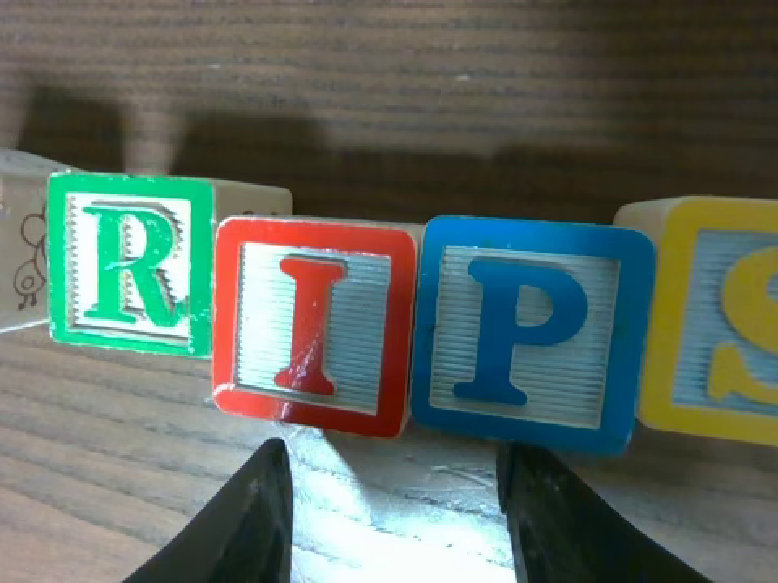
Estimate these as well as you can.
- Horizontal direction for moving the cube at 535,289 to the block at 775,358? (left/right)
= right
- Is the cube at 535,289 too wide for a parallel gripper with a 0.6 inches stroke? (yes/no)
= Yes.
